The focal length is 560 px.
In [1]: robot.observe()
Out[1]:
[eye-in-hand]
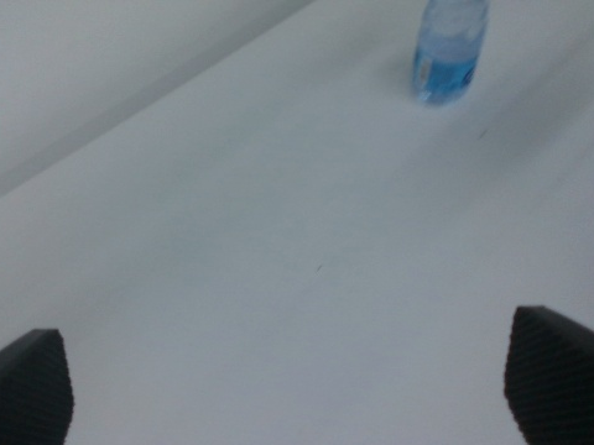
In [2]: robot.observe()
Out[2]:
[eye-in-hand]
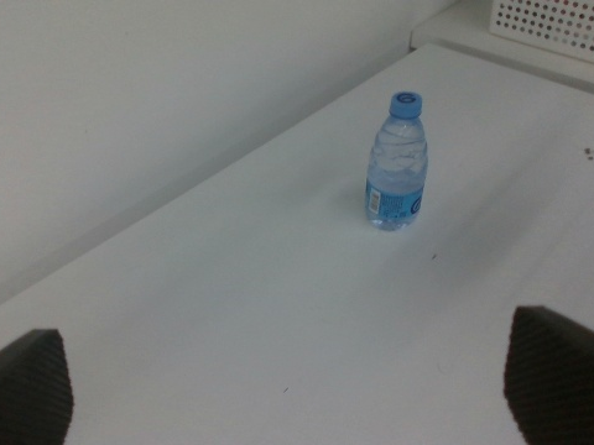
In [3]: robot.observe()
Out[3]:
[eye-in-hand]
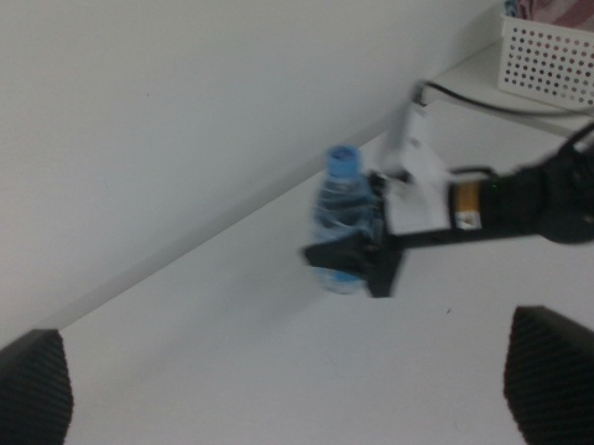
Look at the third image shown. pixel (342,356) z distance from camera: 22.8 inches.
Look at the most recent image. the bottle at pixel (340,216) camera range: 19.7 inches.
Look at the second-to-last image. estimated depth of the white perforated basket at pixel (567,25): 34.9 inches.
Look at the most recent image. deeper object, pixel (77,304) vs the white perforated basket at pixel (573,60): The white perforated basket at pixel (573,60).
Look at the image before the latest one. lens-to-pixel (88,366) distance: 20.9 inches.
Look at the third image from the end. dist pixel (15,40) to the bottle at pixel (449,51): 16.8 inches.
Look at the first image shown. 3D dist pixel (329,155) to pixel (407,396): 10.1 inches.
